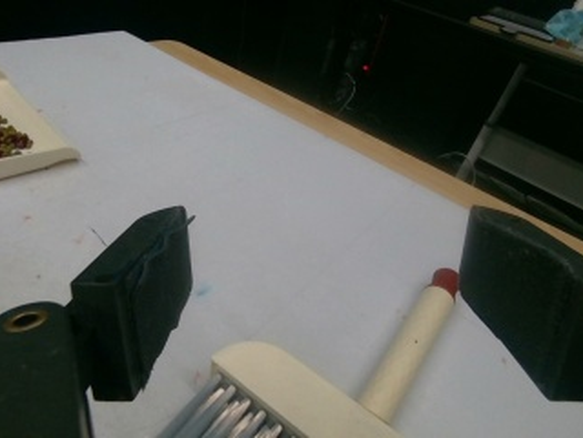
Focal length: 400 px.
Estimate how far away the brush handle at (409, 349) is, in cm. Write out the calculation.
Actual size: about 1.8 cm
Edges: (394, 341), (423, 356)
Apparent size = sqrt((423 - 394)^2 + (356 - 341)^2) = 33 px
Distance from the camera = focal length * actual size / apparent size = 400 * 1.8 / 33 = 21.8 cm
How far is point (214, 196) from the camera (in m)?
0.342
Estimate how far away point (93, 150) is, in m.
0.358
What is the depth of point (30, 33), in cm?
107.9
